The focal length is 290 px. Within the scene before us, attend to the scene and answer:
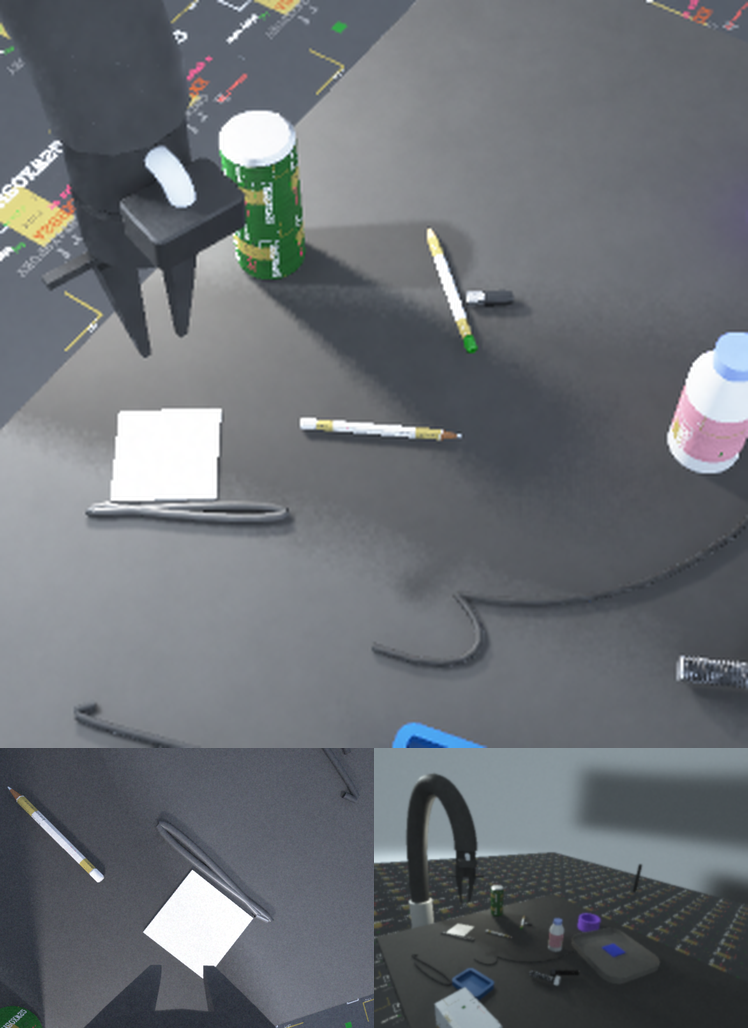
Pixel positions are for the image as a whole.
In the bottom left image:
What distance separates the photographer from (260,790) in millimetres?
263

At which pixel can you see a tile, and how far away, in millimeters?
(198,924), 261 millimeters

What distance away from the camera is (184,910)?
0.26 meters

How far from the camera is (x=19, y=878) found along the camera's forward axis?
0.25m

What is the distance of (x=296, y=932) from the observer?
270mm

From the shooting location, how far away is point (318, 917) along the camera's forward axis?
271 millimetres

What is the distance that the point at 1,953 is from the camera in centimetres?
25.3

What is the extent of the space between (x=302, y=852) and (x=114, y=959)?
0.656ft

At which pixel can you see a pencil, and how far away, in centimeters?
(57, 836), 24.5 centimeters

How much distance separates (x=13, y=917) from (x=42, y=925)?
0.084ft

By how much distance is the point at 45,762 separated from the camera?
250 millimetres

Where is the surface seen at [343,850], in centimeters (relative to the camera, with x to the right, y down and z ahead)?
(14.9, -3.6, 27.0)

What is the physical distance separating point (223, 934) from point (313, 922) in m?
0.09

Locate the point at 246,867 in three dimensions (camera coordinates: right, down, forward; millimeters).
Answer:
(56, -19, 265)

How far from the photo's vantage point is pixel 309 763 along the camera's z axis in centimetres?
26.5

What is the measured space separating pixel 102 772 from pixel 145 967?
180mm
